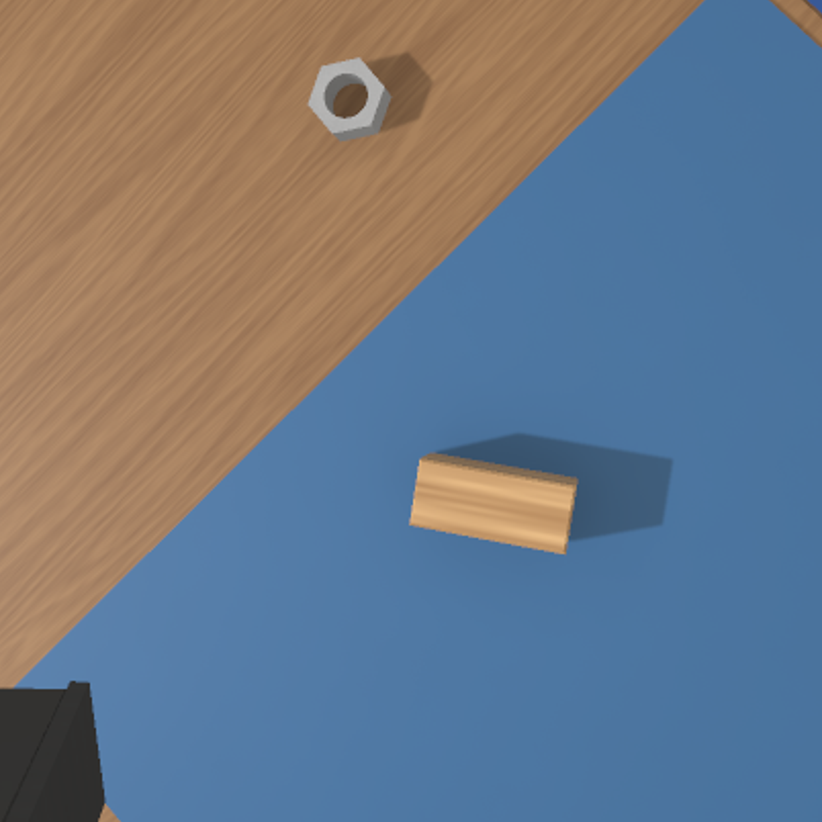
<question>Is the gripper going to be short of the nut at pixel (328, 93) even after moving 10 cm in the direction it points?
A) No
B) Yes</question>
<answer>B)</answer>
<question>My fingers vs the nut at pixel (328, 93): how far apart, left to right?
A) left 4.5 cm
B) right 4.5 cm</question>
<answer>A)</answer>
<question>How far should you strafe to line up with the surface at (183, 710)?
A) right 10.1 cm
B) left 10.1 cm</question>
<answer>B)</answer>
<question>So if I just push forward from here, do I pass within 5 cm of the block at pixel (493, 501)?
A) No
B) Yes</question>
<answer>A)</answer>
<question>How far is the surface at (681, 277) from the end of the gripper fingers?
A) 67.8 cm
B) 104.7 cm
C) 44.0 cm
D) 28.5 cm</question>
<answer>D)</answer>
